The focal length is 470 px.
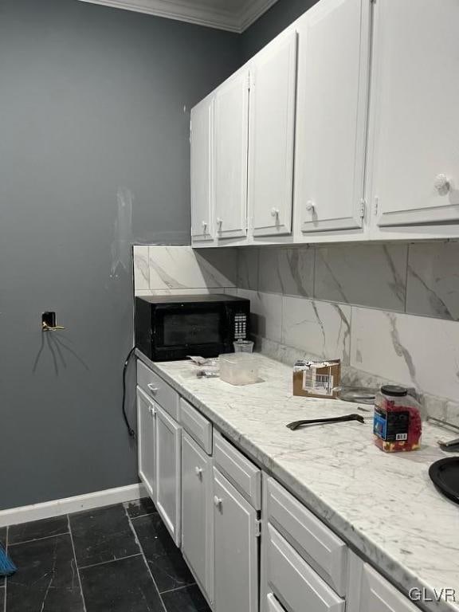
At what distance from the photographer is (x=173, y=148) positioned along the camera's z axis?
267 cm

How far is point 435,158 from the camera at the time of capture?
1.10 m

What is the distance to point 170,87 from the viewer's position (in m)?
2.63

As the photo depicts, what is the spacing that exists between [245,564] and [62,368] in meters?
1.55

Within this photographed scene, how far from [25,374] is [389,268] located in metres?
1.90

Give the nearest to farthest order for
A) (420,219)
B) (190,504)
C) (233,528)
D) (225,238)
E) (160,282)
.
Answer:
(420,219)
(233,528)
(190,504)
(225,238)
(160,282)

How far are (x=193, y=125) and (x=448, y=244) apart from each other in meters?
1.72

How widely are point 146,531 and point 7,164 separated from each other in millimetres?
2013

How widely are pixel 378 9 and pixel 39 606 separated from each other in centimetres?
245

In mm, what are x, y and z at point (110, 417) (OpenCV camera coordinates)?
(-685, 639, 2676)

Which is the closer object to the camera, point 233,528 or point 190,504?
point 233,528

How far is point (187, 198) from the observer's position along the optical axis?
2729 mm

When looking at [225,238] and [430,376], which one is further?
[225,238]

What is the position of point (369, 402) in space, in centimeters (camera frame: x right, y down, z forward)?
(49, 34, 164)

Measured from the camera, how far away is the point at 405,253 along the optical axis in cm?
158

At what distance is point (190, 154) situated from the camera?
2.70 metres

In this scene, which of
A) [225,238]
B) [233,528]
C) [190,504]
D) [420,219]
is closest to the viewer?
[420,219]

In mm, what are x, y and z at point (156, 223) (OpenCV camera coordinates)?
(-417, -472, 2664)

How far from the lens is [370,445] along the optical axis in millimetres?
1304

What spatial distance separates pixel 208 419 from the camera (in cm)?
167

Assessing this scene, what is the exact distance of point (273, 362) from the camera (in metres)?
2.31

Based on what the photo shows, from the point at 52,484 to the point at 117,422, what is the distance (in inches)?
18.4

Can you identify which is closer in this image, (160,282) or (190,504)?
(190,504)
